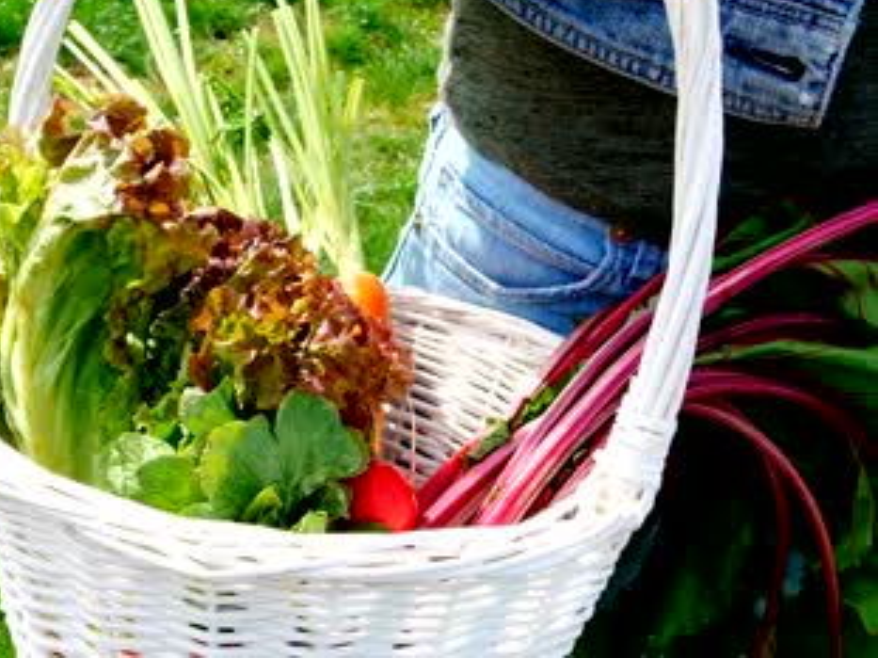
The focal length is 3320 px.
[INFO] the green herb leaves depth estimate: 1.7 metres
[INFO] direct distance the green herb leaves at (247, 464)–the blue jeans at (509, 241): 0.4 metres
[INFO] sensor-to-blue jeans distance: 2.0 metres
[INFO] 3D distance between the surface at (125, 145) and the surface at (630, 473): 0.3 metres
[INFO] the surface at (774, 24) z-depth: 1.8 metres
[INFO] the surface at (125, 145) distance from viewpoint: 1.7 metres
